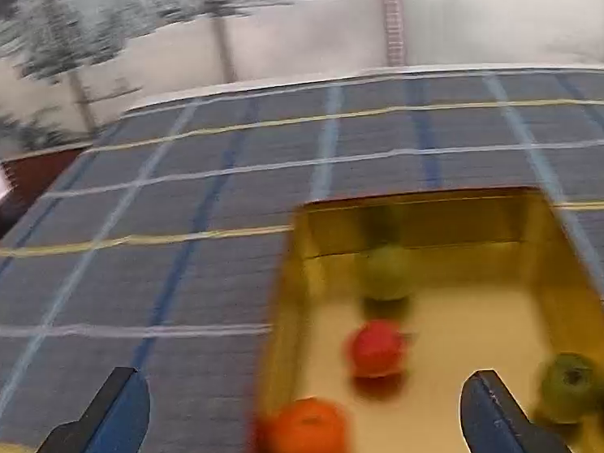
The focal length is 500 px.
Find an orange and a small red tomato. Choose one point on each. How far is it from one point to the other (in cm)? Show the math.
Orange: pixel (307, 433), depth ~ 21.9 cm
Small red tomato: pixel (374, 349), depth ~ 26.1 cm
Gap in the image plane ~ 4.8 cm
Depth gap = 26.1 - 21.9 = 4.2 cm
Distance = sqrt(gap in the image plane**2 + depth gap**2) = sqrt(4.8**2 + 4.2**2) = 6.4 cm
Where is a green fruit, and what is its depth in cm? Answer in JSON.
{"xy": [573, 386], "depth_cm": 21.2}
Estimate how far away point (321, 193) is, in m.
0.440
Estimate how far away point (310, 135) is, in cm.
53.9
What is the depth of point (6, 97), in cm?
139.4
